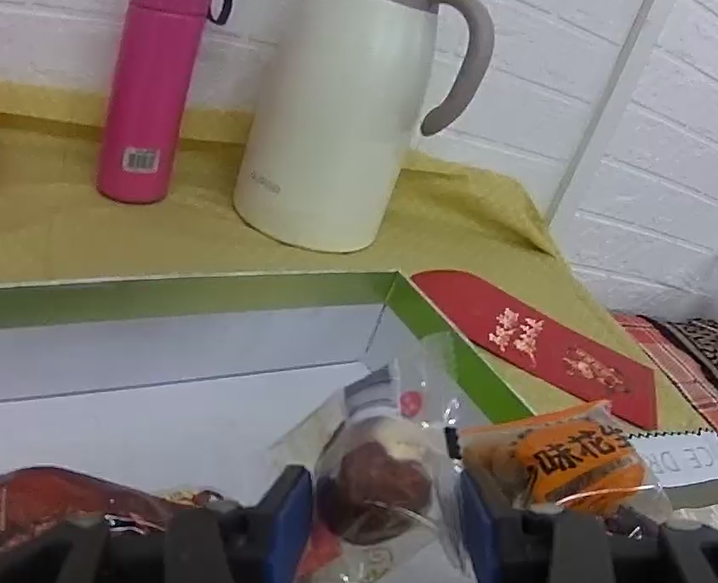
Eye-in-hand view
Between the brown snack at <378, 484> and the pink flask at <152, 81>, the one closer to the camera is the brown snack.
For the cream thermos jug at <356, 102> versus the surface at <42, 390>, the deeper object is the cream thermos jug at <356, 102>.
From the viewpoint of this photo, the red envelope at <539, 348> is 0.49 m away.
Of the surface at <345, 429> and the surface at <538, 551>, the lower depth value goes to the surface at <538, 551>.
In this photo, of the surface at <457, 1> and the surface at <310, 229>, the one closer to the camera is the surface at <457, 1>.
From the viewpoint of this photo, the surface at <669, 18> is 0.62 m away.
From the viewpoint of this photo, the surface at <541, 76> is 0.63 m away.
